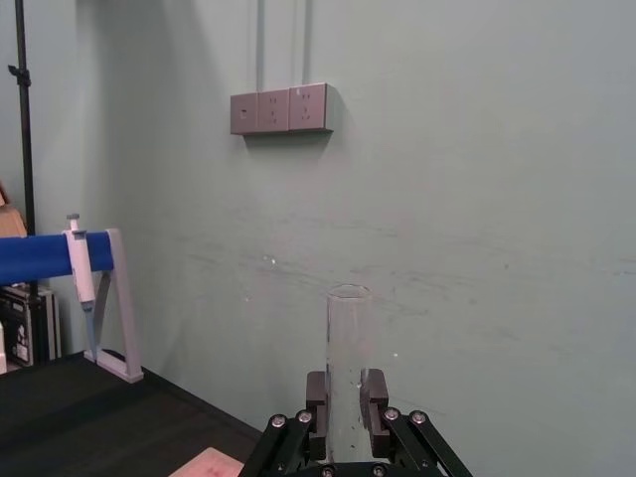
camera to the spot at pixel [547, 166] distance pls 592 mm
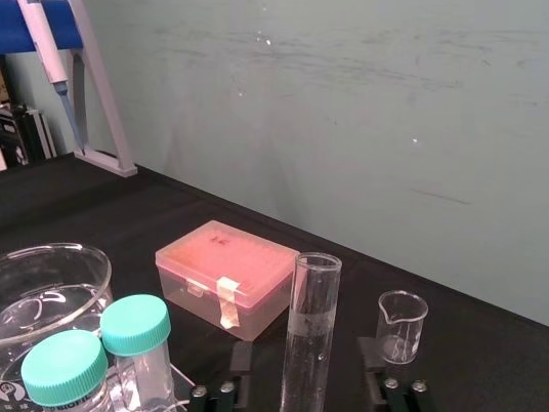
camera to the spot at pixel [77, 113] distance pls 717 mm
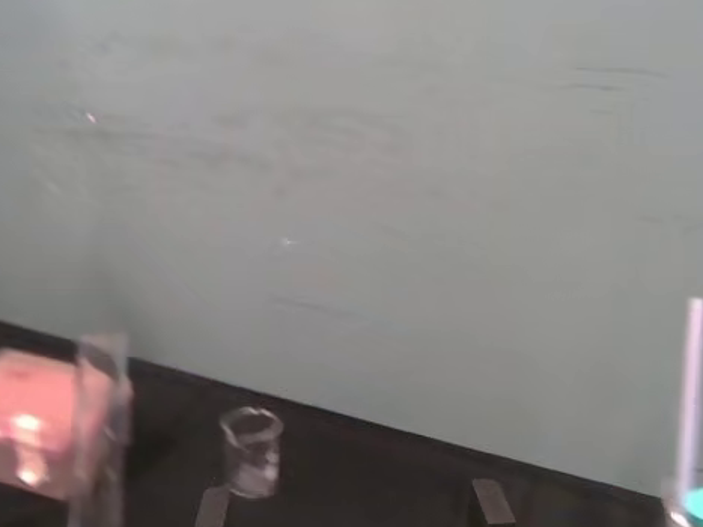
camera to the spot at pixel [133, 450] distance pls 443 mm
